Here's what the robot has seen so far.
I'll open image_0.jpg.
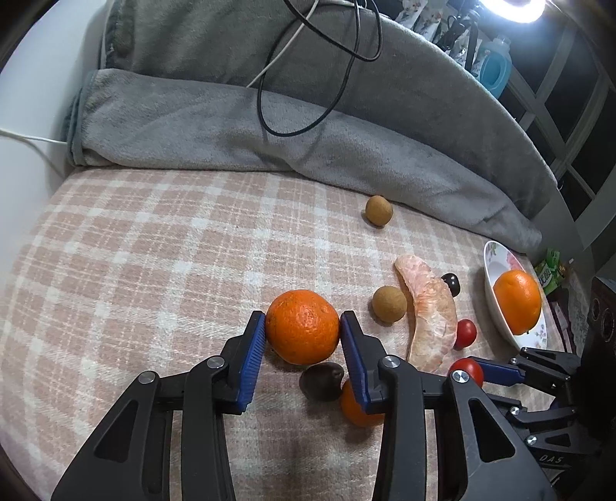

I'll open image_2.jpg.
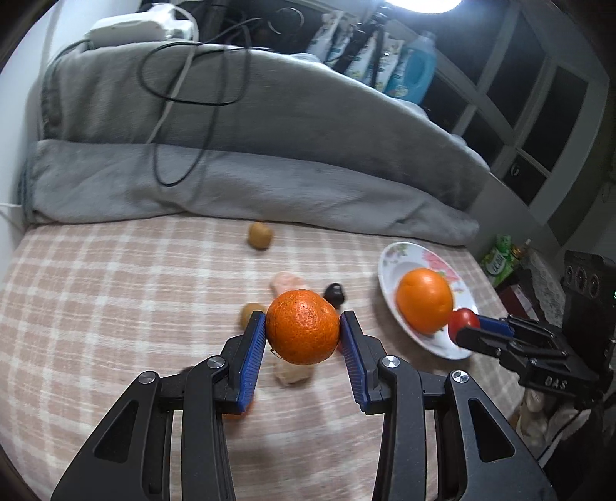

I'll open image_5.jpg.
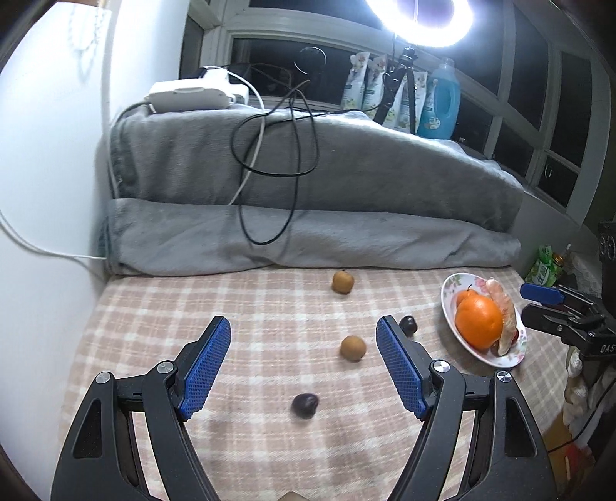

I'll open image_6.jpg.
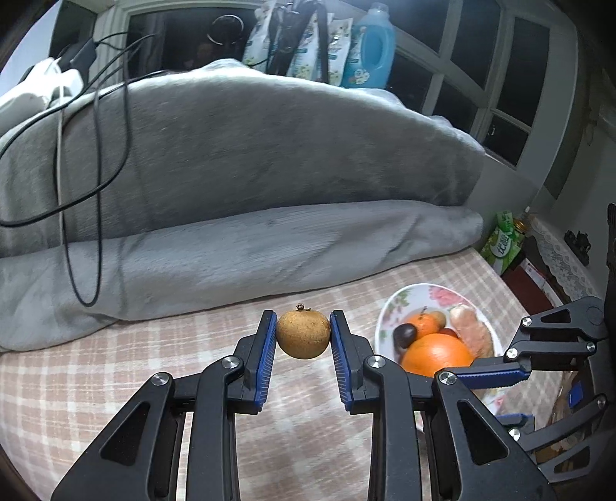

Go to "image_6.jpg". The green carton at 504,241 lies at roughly 55.0 centimeters from the camera.
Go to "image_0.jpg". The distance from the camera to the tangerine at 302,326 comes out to 10.9 centimeters.
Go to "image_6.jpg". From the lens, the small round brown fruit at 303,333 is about 10.5 centimeters away.
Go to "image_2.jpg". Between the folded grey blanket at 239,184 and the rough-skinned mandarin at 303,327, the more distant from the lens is the folded grey blanket.
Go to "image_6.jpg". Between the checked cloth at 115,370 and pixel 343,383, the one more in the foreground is pixel 343,383.
